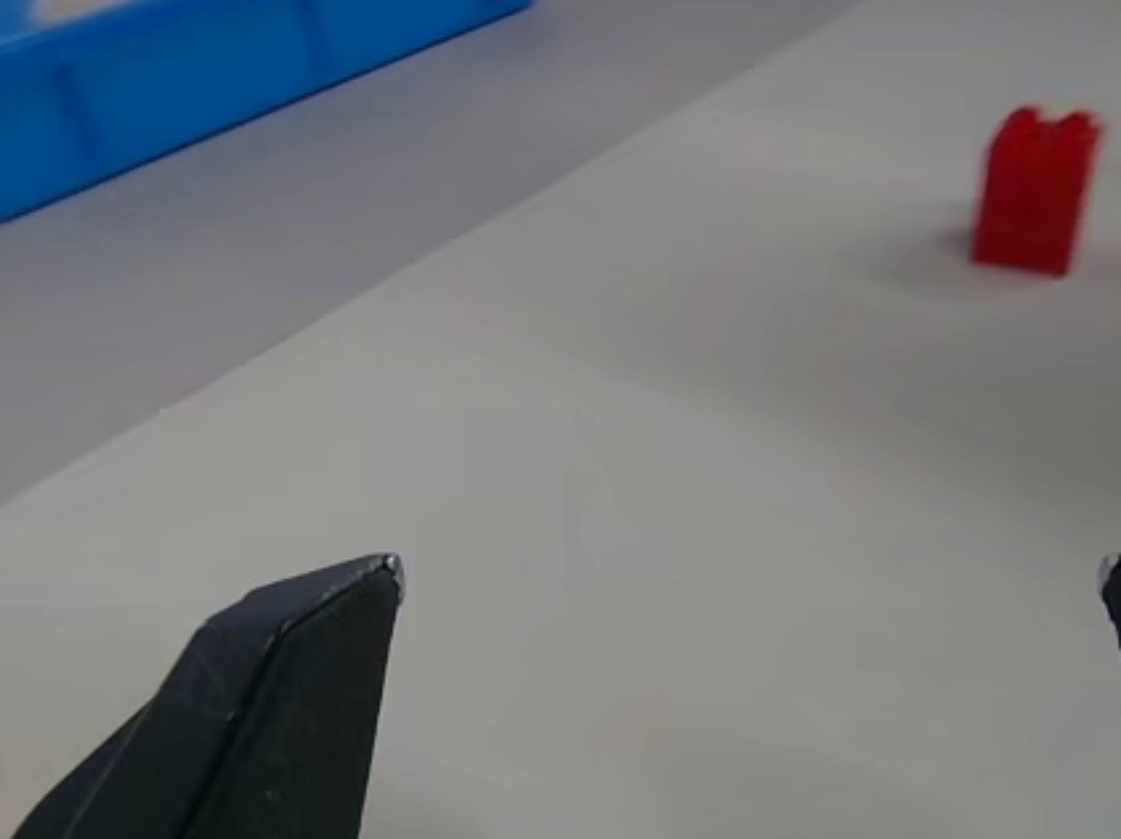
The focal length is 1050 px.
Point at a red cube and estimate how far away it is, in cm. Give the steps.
Pixel: (1032, 187)
Edge pixels: (1021, 273), (1048, 113)
Size in the image = √((1048 - 1021)² + (273 - 113)²) = 162 px
Physical size ≈ 4.7 cm
Distance = focal length · physical size / size in the image = 1050 · 4.7 / 162 = 30.5 cm
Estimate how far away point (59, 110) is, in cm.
40.1
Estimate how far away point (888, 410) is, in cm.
27.4
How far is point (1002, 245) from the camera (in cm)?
32.7
